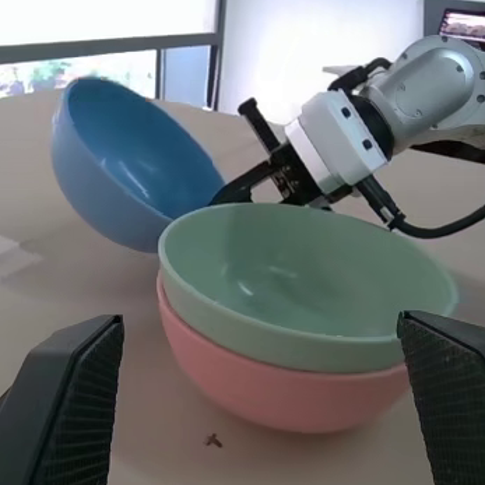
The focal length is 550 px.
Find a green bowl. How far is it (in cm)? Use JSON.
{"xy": [291, 287], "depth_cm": 32.4}
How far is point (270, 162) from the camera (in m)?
0.34
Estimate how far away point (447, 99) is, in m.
0.33
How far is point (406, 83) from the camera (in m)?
0.33
